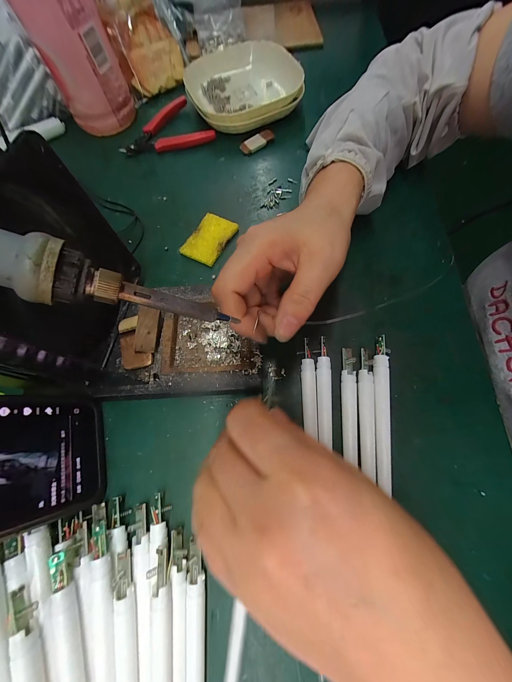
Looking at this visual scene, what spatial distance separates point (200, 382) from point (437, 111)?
12.63 inches

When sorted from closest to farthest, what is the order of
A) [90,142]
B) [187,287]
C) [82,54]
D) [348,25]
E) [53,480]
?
[53,480] < [187,287] < [82,54] < [90,142] < [348,25]

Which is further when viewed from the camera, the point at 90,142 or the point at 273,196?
the point at 90,142

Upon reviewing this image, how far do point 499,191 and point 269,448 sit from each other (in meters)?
0.462

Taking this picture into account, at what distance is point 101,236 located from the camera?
19.2cm

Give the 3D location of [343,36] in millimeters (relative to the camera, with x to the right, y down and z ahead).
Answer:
(153, -531, 428)

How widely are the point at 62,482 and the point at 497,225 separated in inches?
23.23

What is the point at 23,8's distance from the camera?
224mm

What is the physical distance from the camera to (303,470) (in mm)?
93

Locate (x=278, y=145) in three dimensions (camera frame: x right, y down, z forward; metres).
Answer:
(0.028, -0.248, 0.311)

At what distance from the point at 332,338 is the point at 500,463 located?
146 mm

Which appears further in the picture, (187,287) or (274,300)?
(187,287)

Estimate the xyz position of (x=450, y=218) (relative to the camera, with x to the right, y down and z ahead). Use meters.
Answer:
(0.273, -0.171, 0.344)

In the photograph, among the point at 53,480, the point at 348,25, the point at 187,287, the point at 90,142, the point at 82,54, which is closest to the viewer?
the point at 53,480

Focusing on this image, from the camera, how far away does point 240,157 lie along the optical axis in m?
0.305

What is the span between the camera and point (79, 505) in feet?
0.537

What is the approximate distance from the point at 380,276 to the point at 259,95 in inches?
12.64

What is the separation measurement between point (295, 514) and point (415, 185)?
0.371 m

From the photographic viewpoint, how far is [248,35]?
44.2 cm

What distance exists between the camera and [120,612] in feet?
0.474

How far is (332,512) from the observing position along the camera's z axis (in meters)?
0.086

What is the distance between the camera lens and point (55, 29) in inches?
9.42
